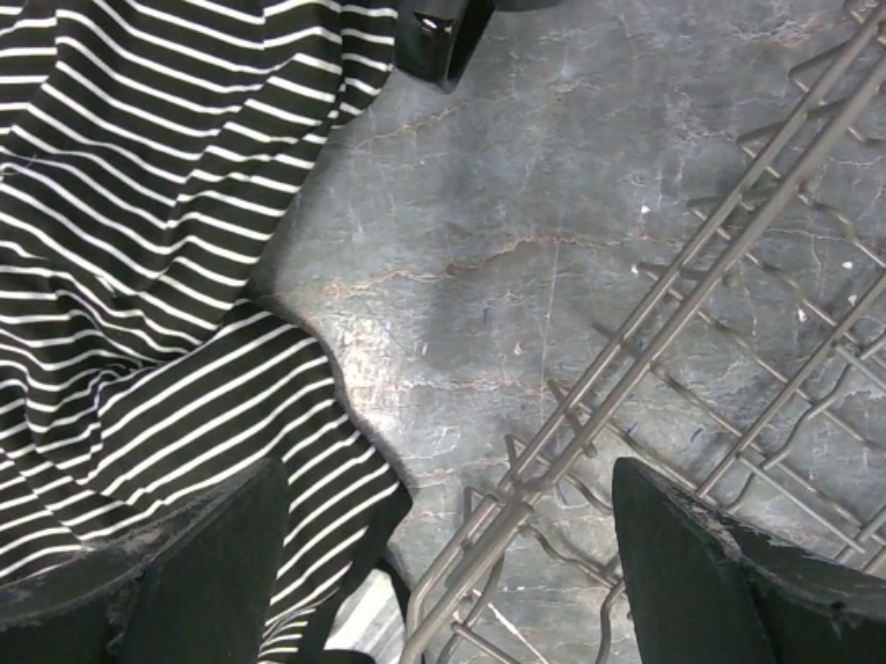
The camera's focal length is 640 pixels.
Prompt: So is the black-and-white striped cloth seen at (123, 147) left of the fingers, or right of them?
Response: left

Prompt: fingertips to the black-and-white striped cloth, forward component along the tool axis only in inches? A rough figure will do.
Response: 6 inches

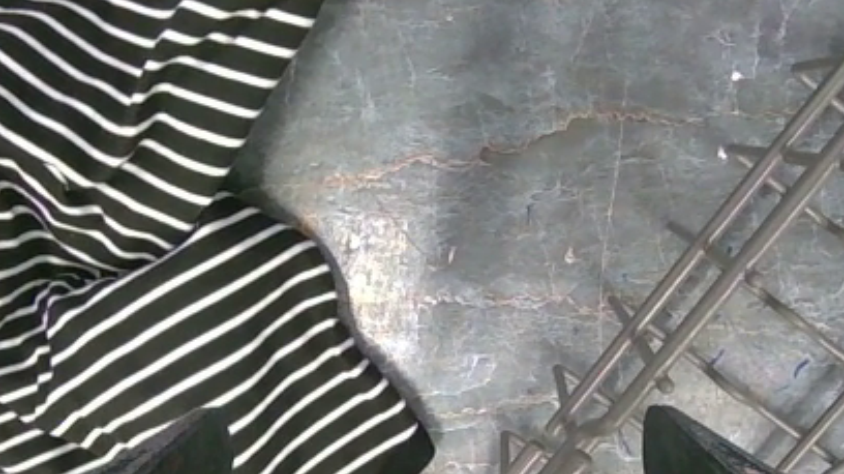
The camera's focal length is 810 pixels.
Prompt: So is the black-and-white striped cloth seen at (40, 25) left of the fingers, or right of them?
Response: left

Prompt: fingertips to the black-and-white striped cloth, forward component along the tool axis only in inches? A rough figure will do.
Response: 6 inches

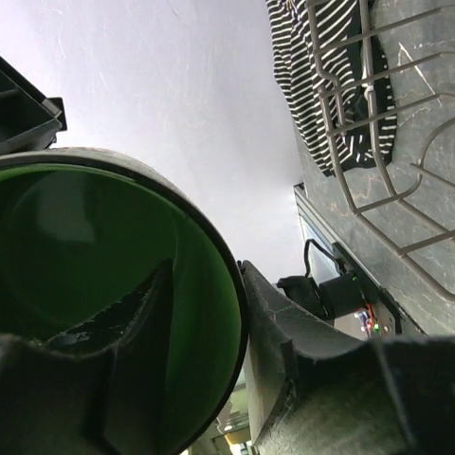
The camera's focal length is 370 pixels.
Prompt: So is the striped cloth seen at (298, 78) left of the fingers, or right of them?
Response: right

Prompt: fingertips to the striped cloth, forward component along the tool axis only in inches? A rough figure will do.
Response: 16 inches

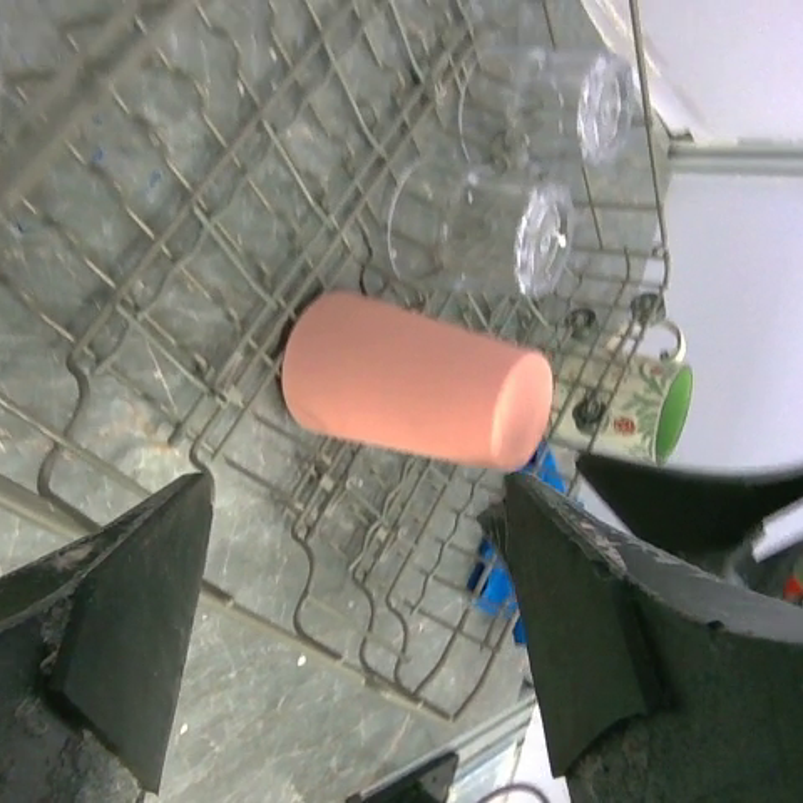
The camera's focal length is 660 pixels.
Prompt: So is the salmon-pink tumbler left of the fingers, or right of them?
Response: right

Prompt: fingertips to the salmon-pink tumbler, forward component along the tool axis only in inches? A rough figure will do.
Response: 6 inches

